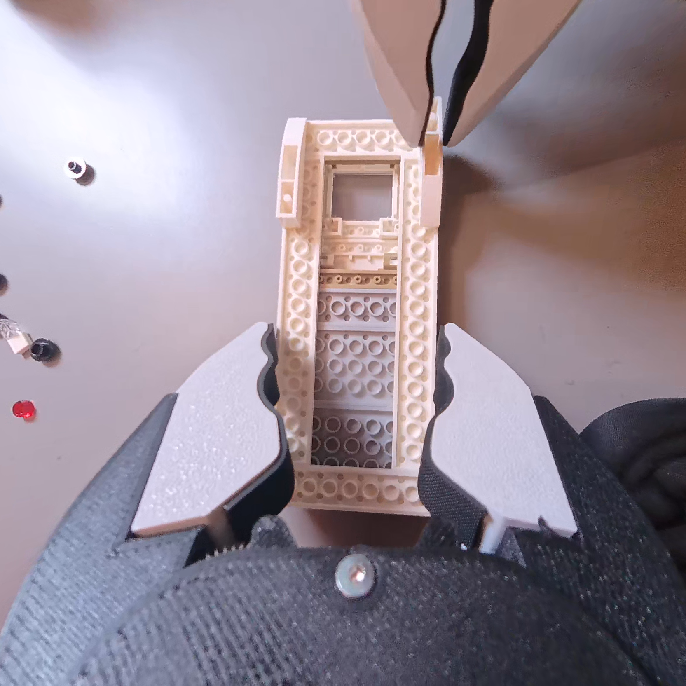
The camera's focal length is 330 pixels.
camera depth of the red stud at (24, 409) - 16.2 centimetres
the long white brick assembly at (358, 338) camera depth - 13.9 centimetres
the grey table at (155, 231) camera distance - 16.5 centimetres
the red stud at (24, 409)–the long white brick assembly at (358, 338) distance - 16.0 centimetres
estimated depth of the spot at pixel (129, 464) - 7.2 centimetres
the spot at pixel (242, 322) depth from viewpoint - 15.6 centimetres
